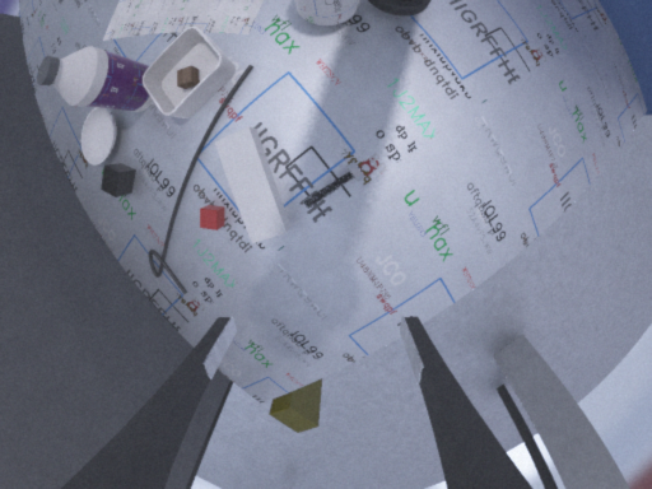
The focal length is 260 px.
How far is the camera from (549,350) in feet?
4.92

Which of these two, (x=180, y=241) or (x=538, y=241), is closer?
(x=180, y=241)

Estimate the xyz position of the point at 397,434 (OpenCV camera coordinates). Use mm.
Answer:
(650, 1721, 1838)

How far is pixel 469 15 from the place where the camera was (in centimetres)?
20.8

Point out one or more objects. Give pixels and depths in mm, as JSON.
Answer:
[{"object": "tray", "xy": [180, 57], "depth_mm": 238}, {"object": "bolt", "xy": [334, 187], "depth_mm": 284}, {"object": "bottle", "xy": [99, 82], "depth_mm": 158}, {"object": "block", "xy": [252, 185], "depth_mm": 272}]

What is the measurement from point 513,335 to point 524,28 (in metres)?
1.90

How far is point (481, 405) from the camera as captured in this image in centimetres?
170.7

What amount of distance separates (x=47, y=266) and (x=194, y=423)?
1.597ft

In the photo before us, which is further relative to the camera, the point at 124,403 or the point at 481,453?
the point at 124,403

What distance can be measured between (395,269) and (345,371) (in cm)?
146.8

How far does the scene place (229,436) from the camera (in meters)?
1.99

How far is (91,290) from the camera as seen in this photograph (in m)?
0.41

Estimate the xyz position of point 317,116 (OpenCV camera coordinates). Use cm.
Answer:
(-0.9, -14.6, 27.1)

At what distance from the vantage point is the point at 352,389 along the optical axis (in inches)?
63.71

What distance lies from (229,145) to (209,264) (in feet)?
0.55

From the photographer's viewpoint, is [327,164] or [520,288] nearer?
[327,164]

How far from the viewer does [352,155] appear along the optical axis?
28.4 cm

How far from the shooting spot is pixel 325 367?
1.275ft
